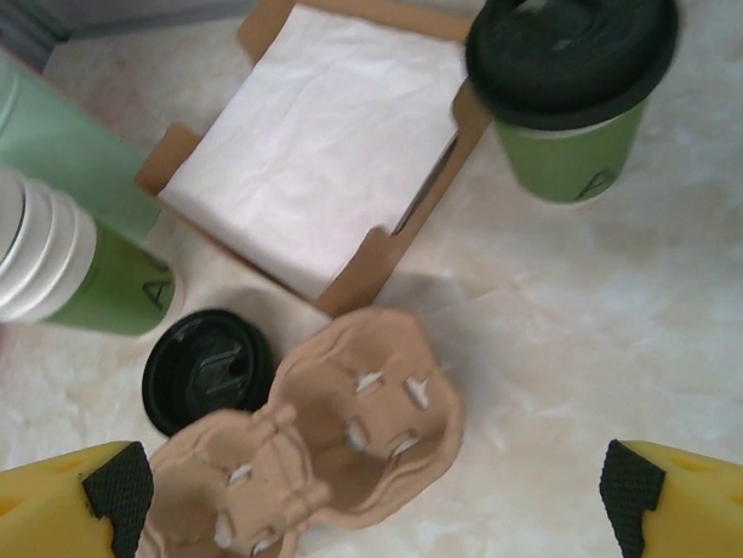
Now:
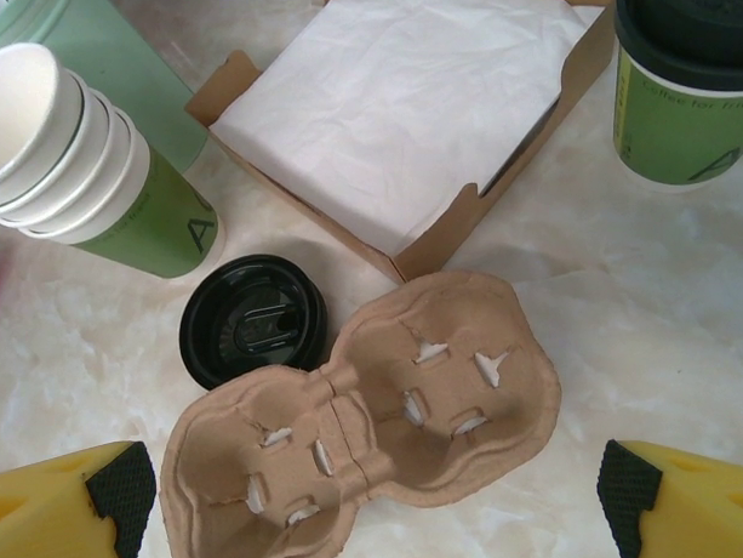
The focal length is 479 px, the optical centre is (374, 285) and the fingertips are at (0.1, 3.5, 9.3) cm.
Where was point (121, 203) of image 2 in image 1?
[73, 279]
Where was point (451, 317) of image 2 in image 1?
[377, 349]
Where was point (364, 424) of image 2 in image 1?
[300, 457]
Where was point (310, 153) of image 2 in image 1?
[246, 209]
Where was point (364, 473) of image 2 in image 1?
[306, 502]
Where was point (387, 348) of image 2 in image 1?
[324, 383]
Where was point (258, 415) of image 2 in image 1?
[216, 457]
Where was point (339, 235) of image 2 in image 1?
[274, 284]
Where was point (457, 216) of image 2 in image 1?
[368, 257]
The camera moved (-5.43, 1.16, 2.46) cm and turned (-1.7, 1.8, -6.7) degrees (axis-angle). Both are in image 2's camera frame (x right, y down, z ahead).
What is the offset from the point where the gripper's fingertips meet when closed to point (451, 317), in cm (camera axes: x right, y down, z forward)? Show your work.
In image 1: (377, 349)
Lens distortion: small
Corrected for the turn = (377, 349) rotated by (1.7, -1.8, 6.7) degrees = (355, 334)
Disparity in x = 355 - 451 = -96 px
Pixels from centre = 355 - 374 = -19 px
Depth = (focal length * move right - pixels from centre * move ahead) / disparity = (479 * (-5.43) - (-19) * 2.46) / (-96) = (-2600.97 - (-46.74)) / (-96) = -2554.23 / (-96) = 26.6 cm
Right of the camera = (x - centre x) * depth / focal length = (451 - 374) * 26.6 / 479 = 4.3 cm
Down from the camera = (y - centre y) * depth / focal length = (317 - 285) * 26.6 / 479 = 1.8 cm
Offset = (right, down, depth) - fingertips = (4.3, 1.8, 26.6) - (0.1, 3.5, 9.3) = (4.2, -1.7, 17.3) cm
Between the fingers? no
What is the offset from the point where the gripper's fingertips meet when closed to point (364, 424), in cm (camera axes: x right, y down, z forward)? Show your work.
In image 1: (300, 457)
Lens distortion: small
Corrected for the turn = (300, 457) rotated by (1.7, -1.8, 6.7) degrees = (267, 432)
Disparity in x = 267 - 364 = -97 px
Pixels from centre = 267 - 374 = -107 px
Depth = (focal length * move right - pixels from centre * move ahead) / disparity = (479 * (-5.43) - (-107) * 2.46) / (-97) = (-2600.97 - (-263.22)) / (-97) = -2337.75 / (-97) = 24.1 cm
Right of the camera = (x - centre x) * depth / focal length = (364 - 374) * 24.1 / 479 = -0.5 cm
Down from the camera = (y - centre y) * depth / focal length = (424 - 285) * 24.1 / 479 = 7.0 cm
Offset = (right, down, depth) - fingertips = (-0.5, 7.0, 24.1) - (0.1, 3.5, 9.3) = (-0.6, 3.5, 14.8) cm
Between the fingers? no
